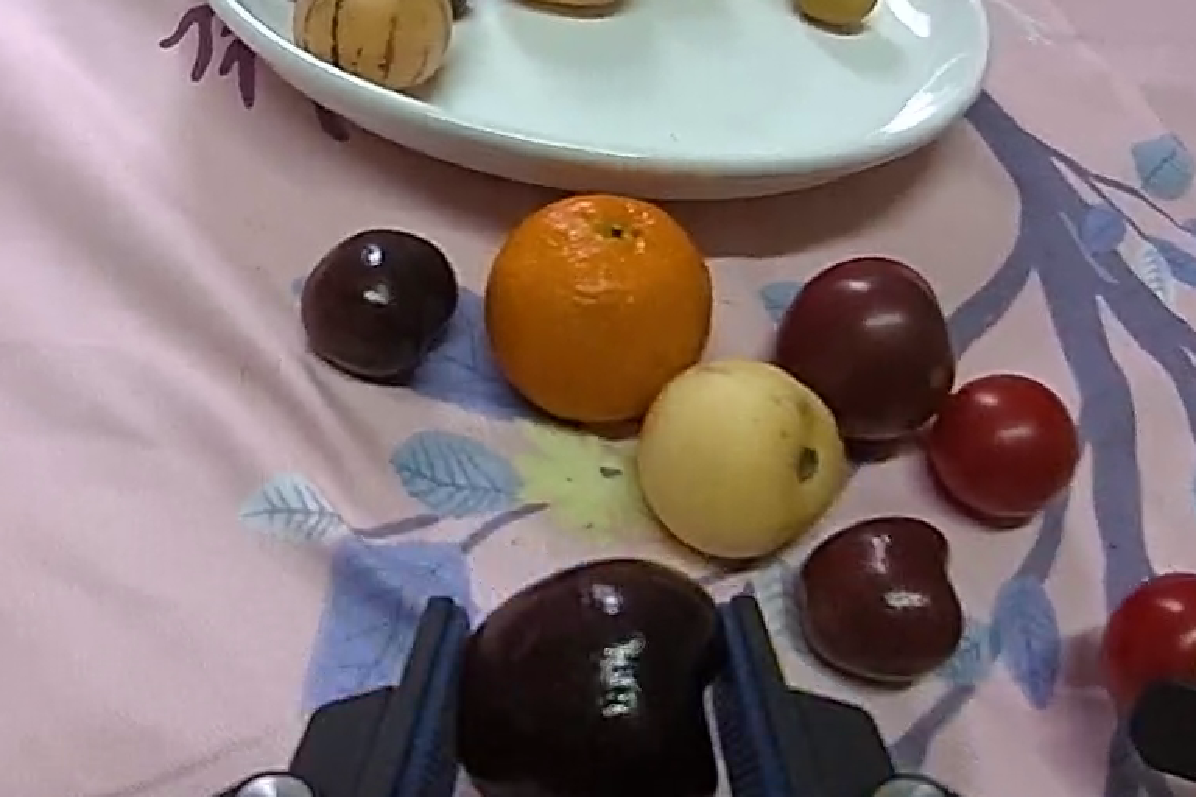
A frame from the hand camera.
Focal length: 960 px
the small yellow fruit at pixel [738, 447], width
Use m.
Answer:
About 0.037 m.
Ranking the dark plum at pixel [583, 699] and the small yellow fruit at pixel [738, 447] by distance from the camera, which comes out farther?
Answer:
The small yellow fruit.
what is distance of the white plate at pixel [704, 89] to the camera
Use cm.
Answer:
About 27.2 cm.
